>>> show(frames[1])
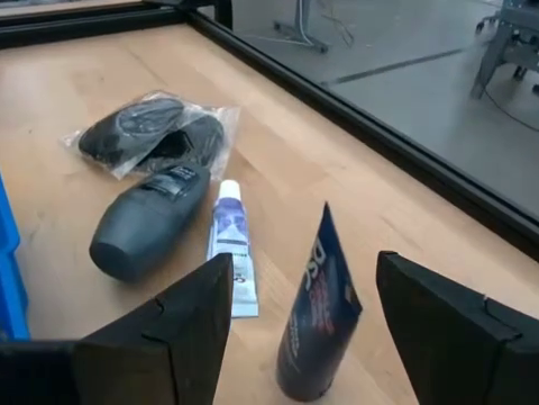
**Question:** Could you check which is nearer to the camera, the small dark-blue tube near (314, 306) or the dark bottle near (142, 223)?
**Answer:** The small dark-blue tube.

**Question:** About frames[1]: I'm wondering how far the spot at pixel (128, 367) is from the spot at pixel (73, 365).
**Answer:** 11 mm.

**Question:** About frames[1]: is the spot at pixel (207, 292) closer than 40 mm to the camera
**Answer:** No.

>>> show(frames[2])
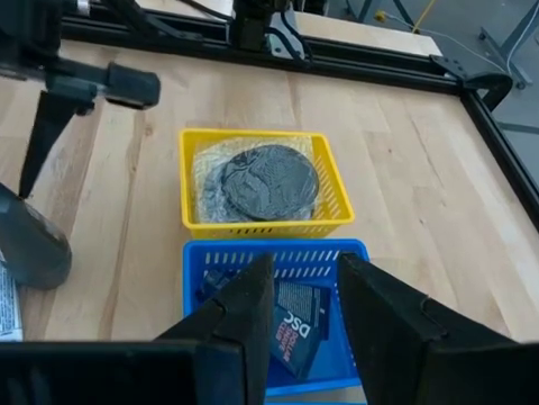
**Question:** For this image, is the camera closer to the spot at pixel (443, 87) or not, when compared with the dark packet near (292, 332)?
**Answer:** No.

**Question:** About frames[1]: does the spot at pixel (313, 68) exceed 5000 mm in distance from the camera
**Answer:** No.

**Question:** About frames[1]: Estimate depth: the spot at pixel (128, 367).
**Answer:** 45 mm.

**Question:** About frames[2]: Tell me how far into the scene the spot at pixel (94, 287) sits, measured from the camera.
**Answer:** 298 mm.

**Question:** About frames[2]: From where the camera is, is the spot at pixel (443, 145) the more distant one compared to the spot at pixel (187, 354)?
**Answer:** Yes.

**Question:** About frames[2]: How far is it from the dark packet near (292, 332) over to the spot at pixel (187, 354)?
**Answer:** 253 mm.

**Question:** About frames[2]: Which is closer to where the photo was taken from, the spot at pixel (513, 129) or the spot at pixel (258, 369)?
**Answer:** The spot at pixel (258, 369).

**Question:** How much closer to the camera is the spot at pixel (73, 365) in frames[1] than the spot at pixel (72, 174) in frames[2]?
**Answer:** 322 mm.

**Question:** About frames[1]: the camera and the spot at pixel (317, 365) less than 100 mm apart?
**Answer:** No.

